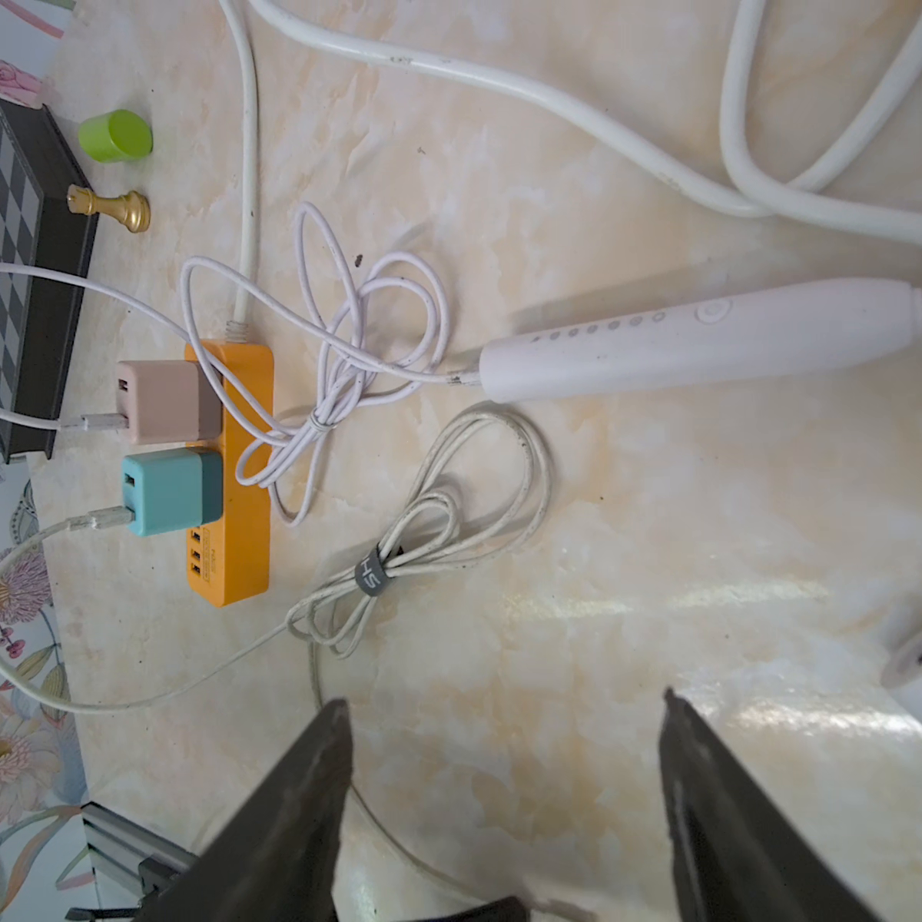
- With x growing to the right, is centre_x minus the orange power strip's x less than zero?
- No.
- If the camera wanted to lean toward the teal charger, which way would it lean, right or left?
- Left.
